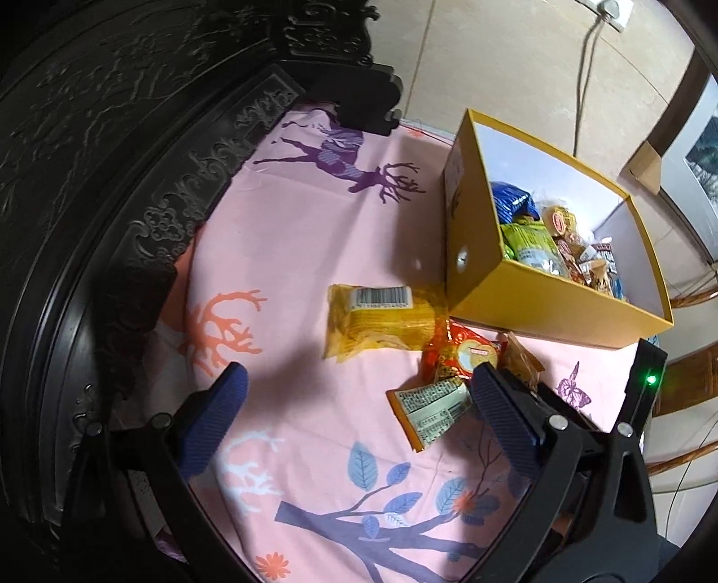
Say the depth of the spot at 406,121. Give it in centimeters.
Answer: I'd say 44 centimeters.
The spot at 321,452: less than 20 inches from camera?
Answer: yes
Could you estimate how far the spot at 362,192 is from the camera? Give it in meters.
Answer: Depth: 0.34 meters.
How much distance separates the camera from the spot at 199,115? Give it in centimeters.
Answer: It's about 21 centimeters away.
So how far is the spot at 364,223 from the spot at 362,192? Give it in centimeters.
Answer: My estimate is 5 centimeters.
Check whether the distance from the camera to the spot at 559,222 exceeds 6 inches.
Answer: yes
